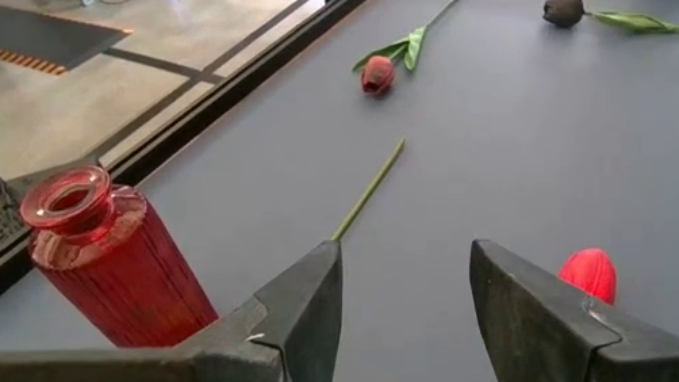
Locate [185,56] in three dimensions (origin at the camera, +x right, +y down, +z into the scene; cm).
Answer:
(-80.1, -70.6, 233.4)

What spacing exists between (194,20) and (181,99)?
85.8cm

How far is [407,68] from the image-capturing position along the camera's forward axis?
478mm

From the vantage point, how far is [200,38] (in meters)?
2.476

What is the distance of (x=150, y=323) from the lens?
235mm

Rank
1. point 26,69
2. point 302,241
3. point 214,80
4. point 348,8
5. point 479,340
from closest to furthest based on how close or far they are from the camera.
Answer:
1. point 479,340
2. point 302,241
3. point 348,8
4. point 214,80
5. point 26,69

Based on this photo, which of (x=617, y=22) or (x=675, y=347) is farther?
(x=617, y=22)

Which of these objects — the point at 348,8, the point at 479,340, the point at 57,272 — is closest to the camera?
the point at 57,272

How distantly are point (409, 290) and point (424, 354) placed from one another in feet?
0.143

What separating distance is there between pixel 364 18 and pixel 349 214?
1.133 feet

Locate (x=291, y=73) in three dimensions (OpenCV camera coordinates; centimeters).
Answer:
(-5.3, -13.2, 49.9)

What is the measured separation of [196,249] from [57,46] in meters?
2.806

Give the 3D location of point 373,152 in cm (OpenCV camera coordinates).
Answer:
(3.1, -3.4, 39.0)

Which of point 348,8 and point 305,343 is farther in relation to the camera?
point 348,8

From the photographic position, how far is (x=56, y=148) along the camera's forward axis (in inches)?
73.60

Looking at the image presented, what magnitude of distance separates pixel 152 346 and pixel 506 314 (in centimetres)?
22.1

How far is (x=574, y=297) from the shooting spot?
0.071 meters

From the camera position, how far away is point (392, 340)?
26.7 centimetres

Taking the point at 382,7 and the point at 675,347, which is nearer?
the point at 675,347

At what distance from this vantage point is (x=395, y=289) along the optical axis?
29.2 centimetres

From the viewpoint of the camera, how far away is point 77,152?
6.011 feet

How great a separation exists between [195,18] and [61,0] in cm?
109.1

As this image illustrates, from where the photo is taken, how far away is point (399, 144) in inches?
15.18
